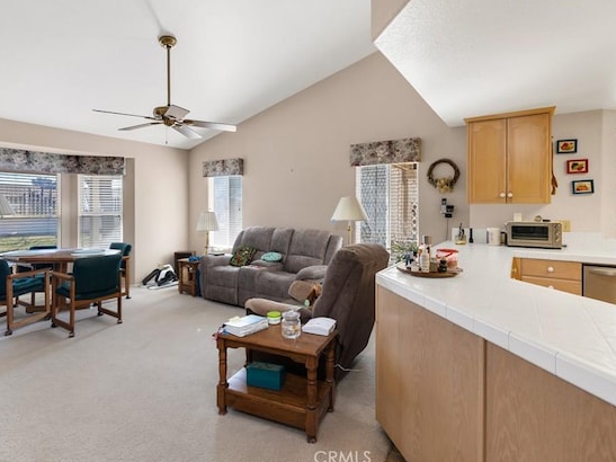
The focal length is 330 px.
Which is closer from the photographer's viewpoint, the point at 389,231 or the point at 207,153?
the point at 389,231

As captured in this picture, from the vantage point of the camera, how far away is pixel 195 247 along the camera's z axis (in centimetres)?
648

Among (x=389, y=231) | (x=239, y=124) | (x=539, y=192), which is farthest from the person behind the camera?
(x=239, y=124)

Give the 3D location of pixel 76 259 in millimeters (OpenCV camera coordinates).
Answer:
(-2644, 327, 3639)

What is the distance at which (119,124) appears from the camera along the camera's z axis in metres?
4.86

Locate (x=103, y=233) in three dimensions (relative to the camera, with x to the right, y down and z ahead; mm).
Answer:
(-3630, 49, 5668)

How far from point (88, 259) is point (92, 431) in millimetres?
2161

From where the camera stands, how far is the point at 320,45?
396 cm

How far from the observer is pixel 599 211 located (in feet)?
10.2

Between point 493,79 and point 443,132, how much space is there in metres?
1.69

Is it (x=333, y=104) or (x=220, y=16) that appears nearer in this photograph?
(x=220, y=16)

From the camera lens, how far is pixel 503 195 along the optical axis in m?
3.20

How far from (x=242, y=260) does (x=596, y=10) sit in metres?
4.36

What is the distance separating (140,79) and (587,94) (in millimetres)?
4404

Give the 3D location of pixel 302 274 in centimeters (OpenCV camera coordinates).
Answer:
(-7, 52, 392)

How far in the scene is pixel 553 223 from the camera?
293cm

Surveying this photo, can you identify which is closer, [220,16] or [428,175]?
[220,16]

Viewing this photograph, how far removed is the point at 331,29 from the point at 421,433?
3837mm

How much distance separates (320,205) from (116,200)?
3680 millimetres

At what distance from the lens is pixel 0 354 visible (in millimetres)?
2977

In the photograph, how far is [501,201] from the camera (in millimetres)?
3215

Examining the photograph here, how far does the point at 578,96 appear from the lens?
274 centimetres

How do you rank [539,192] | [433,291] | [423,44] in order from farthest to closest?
[539,192] → [423,44] → [433,291]
